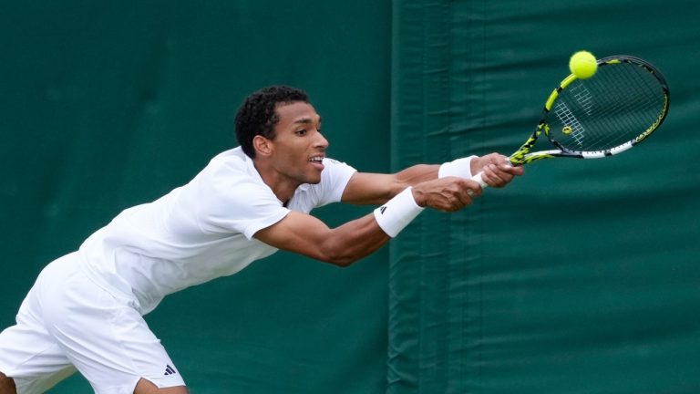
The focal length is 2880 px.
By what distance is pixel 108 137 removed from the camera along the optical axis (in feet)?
45.1

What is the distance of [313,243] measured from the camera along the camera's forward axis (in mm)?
9922

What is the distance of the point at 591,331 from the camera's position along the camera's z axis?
39.8 feet

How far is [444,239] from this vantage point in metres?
12.6

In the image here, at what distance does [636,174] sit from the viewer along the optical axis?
12.0 metres

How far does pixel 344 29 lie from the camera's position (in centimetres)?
1310

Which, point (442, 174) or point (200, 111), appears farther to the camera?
point (200, 111)

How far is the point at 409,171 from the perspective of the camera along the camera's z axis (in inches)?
440

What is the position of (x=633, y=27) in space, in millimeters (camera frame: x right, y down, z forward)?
(1165, -694, 11812)

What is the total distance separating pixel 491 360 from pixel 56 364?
7.69 ft

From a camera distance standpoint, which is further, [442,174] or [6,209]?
[6,209]

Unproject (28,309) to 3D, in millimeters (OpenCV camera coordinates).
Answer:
(-1217, 426, 10906)

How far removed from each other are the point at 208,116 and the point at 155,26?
50cm

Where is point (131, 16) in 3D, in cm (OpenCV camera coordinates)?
(-104, -85, 1366)

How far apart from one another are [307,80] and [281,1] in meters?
0.39

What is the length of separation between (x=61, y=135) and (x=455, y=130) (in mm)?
2300

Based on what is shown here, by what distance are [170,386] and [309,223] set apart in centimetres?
82

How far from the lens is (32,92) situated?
13.9m

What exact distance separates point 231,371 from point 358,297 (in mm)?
760

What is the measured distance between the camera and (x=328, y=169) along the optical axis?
11.1 m
